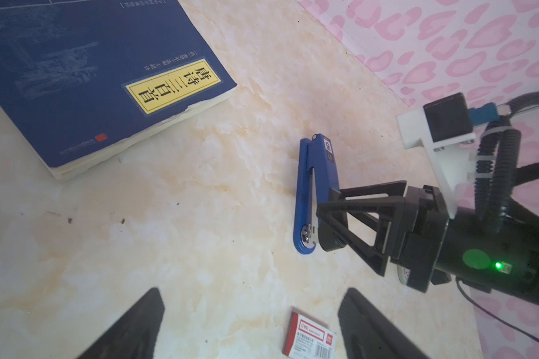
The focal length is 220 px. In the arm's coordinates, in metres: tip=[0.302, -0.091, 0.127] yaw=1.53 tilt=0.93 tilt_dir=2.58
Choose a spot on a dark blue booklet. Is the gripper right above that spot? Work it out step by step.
Dark blue booklet: at (97, 67)
Spot straight below the gripper: (171, 276)
Error right in the picture ≈ -0.081 m
Error up in the picture ≈ 0.157 m
Picture right, in the arm's axes = (cos(yaw), sin(yaw)) = (cos(1.53), sin(1.53)) = (0.041, 0.999)
Picture up, in the arm's axes = (-sin(yaw), cos(yaw)) = (-0.999, 0.041)
Move = error right × picture right + error up × picture up = -0.081 × (0.041, 0.999) + 0.157 × (-0.999, 0.041) = (-0.160, -0.074) m
Goal = tip + move = (0.302, -0.091) + (-0.160, -0.074) = (0.142, -0.165) m
Distance to move = √((-0.160)² + (-0.074)²) = 0.176 m
Lined up (within 0.02 m)? 0.176 ≥ 0.02, so no
